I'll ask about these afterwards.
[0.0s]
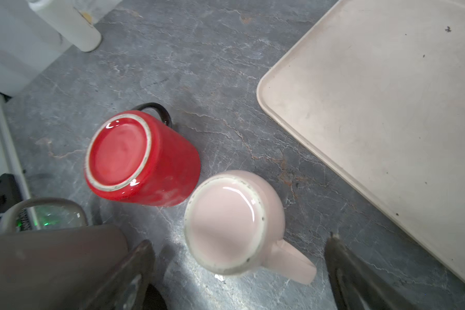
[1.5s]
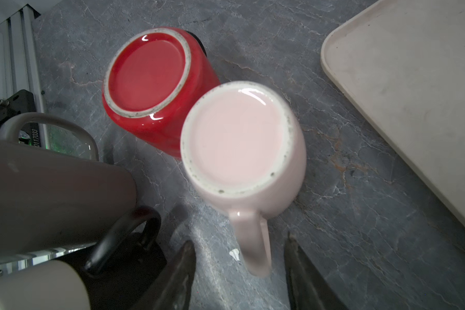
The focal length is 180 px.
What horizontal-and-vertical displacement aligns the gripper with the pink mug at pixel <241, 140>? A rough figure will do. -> right: 0 cm, then up: 5 cm
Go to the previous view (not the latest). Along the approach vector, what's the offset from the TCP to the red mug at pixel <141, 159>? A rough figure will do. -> 7 cm
